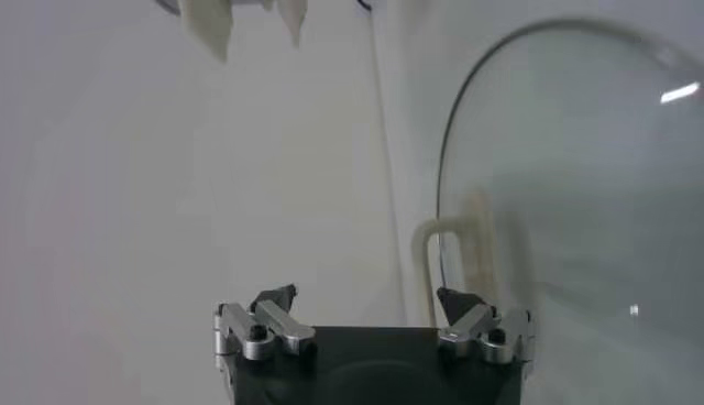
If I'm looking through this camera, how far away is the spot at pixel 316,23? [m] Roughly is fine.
0.57

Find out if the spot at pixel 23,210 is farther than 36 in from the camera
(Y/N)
N

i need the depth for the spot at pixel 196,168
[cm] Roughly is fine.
57

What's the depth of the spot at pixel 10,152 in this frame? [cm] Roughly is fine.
55

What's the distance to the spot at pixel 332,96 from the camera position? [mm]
580

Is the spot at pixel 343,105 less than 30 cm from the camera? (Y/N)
N

